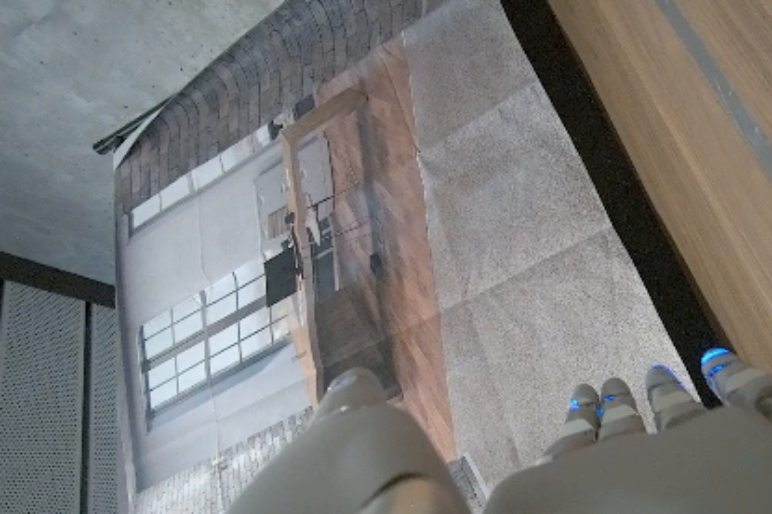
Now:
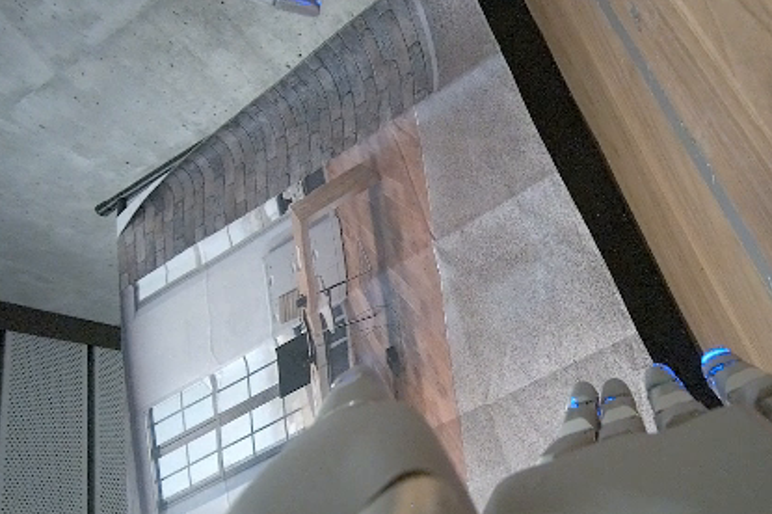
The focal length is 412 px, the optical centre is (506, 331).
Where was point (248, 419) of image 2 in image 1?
[235, 329]
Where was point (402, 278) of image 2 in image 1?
[387, 190]
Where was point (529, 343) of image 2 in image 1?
[507, 240]
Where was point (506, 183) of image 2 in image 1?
[489, 95]
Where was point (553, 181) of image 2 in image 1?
[534, 89]
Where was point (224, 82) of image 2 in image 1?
[221, 25]
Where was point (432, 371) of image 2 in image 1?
[413, 273]
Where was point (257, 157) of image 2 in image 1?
[251, 90]
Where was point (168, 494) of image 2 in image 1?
[156, 403]
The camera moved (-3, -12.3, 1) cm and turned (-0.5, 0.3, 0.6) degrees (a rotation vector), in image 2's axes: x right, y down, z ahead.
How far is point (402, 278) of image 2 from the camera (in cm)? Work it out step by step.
Same point in image 1: (387, 190)
Lens distortion: small, but non-square pixels can throw off triangulation
Depth by eye: about 58.5 cm
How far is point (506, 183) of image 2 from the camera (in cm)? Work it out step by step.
Same point in image 1: (489, 95)
Lens distortion: small, but non-square pixels can throw off triangulation
Depth by eye: about 56.9 cm
